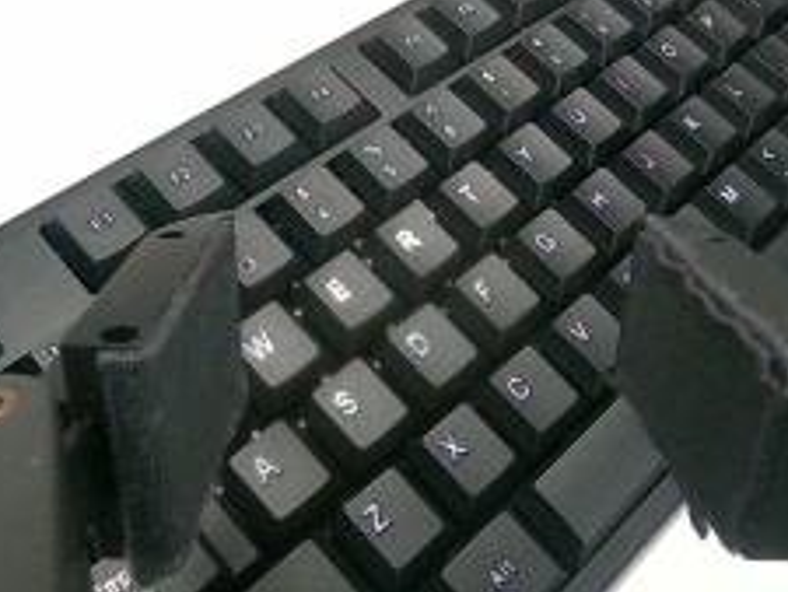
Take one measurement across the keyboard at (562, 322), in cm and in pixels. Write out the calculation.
Actual size ≈ 13.3 cm
Edges: (389, 12), (669, 514)
Apparent size = √((669 - 389)² + (514 - 12)²) = 575 px
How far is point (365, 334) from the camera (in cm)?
14.7
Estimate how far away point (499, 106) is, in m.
0.18
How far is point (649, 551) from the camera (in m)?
0.15
